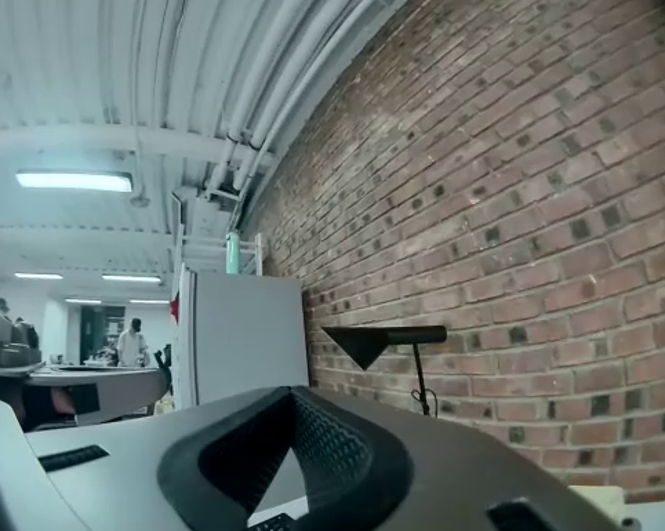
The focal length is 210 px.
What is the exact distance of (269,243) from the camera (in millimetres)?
1524

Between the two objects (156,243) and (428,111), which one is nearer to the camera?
(428,111)

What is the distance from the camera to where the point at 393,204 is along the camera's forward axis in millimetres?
700

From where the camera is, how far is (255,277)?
0.855 metres

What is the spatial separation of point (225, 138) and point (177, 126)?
0.419m

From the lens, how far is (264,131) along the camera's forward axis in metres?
1.186

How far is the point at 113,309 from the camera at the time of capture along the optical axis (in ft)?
8.398

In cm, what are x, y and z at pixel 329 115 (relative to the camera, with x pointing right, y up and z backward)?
(0.6, 83.9, -104.5)

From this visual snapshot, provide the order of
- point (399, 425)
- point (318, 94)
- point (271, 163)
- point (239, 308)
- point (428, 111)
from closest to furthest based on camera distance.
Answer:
point (399, 425) < point (428, 111) < point (239, 308) < point (318, 94) < point (271, 163)

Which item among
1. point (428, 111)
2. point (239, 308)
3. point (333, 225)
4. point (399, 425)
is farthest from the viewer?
point (333, 225)

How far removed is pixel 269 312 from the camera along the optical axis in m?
0.845

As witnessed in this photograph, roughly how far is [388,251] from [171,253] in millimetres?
3507

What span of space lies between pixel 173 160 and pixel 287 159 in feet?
3.902

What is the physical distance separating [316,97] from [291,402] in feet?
5.040

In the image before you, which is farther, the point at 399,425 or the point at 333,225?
the point at 333,225

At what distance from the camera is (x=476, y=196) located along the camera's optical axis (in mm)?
492

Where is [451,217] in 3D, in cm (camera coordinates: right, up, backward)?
(32.6, 13.3, -54.3)

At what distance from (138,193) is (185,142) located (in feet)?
2.465

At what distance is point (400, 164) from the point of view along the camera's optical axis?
68.4 centimetres

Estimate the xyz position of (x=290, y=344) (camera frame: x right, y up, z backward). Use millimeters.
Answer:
(-178, -344, -856)

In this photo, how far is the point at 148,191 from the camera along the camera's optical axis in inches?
67.40

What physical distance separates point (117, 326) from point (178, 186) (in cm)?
316.7

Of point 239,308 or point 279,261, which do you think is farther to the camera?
point 279,261
